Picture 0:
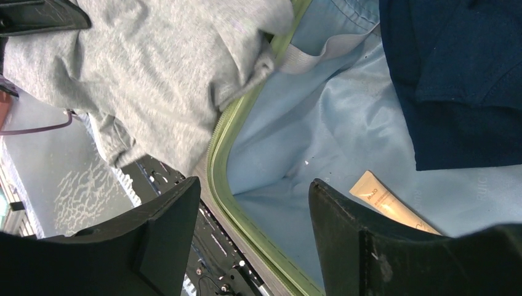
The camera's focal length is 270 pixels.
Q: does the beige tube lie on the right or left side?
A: Right
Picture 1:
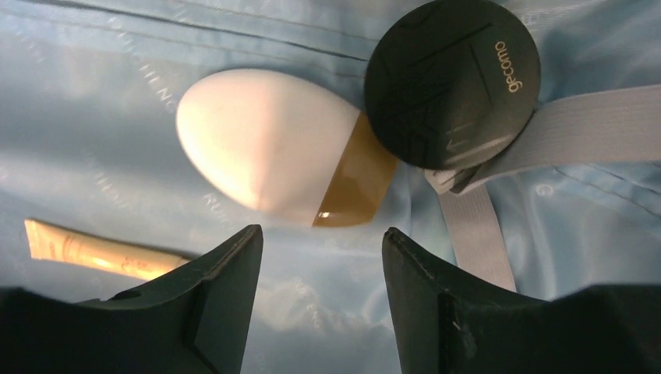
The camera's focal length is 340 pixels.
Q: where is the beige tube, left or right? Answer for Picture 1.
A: Left
